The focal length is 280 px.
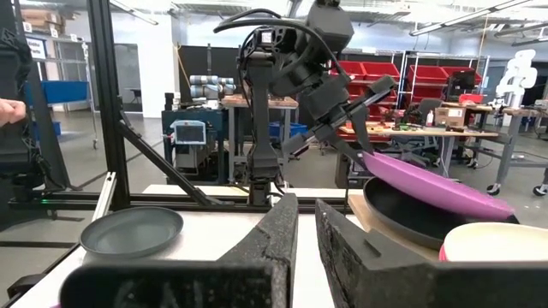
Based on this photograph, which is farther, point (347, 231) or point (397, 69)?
point (397, 69)

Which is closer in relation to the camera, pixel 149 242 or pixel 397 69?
pixel 149 242

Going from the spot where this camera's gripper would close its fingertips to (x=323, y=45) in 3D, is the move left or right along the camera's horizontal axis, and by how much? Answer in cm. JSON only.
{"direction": "right", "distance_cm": 5.0}

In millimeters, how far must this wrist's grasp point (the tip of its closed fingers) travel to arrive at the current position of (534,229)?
315

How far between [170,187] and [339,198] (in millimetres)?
505

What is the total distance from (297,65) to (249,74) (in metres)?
0.271

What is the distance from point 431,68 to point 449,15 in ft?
3.172

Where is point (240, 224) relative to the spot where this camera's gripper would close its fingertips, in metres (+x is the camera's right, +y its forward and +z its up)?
(-0.095, 0.554, -0.146)

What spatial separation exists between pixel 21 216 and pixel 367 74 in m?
4.503

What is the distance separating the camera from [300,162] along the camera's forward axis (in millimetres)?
3867

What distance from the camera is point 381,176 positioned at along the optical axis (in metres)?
0.357

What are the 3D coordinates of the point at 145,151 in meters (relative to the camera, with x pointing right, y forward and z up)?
(-0.318, 0.677, 0.012)

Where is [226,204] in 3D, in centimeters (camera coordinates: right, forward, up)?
(-12.9, 72.8, -12.7)

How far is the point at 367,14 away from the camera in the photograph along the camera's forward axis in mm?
4577

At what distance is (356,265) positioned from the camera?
0.063 metres

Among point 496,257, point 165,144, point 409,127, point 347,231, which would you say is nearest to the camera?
point 347,231

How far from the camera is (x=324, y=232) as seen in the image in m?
0.088

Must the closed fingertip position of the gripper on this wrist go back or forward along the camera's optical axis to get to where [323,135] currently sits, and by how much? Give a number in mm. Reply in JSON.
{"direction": "forward", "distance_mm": 292}

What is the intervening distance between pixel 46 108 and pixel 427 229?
3290 millimetres

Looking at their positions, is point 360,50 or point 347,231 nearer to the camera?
point 347,231

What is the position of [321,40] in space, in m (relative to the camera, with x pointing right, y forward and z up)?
(0.058, 0.348, 0.145)

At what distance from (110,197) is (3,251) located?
6.414 ft

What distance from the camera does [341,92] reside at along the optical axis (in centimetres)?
36.1

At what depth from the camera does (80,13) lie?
3984 mm

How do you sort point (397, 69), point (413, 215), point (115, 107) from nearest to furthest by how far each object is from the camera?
point (413, 215) < point (115, 107) < point (397, 69)

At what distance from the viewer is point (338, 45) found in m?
0.362

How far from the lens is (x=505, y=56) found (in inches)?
185.37
